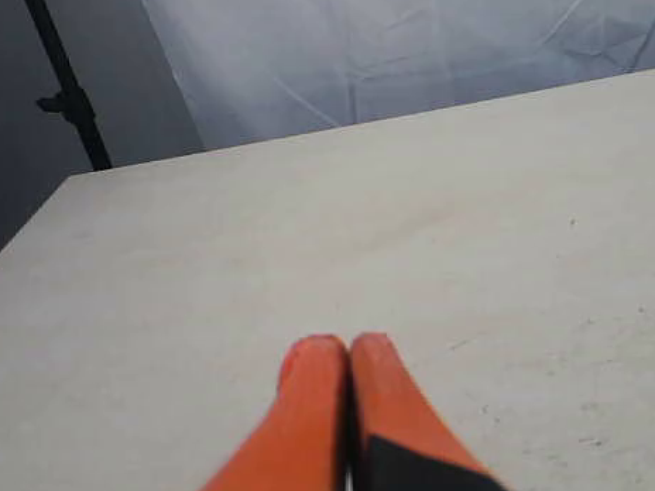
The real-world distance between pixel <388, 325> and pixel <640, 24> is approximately 43 cm.
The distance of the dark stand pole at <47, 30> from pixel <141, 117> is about 13 cm.
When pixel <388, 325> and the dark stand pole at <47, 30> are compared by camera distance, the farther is the dark stand pole at <47, 30>.
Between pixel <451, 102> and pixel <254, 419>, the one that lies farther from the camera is pixel <451, 102>.
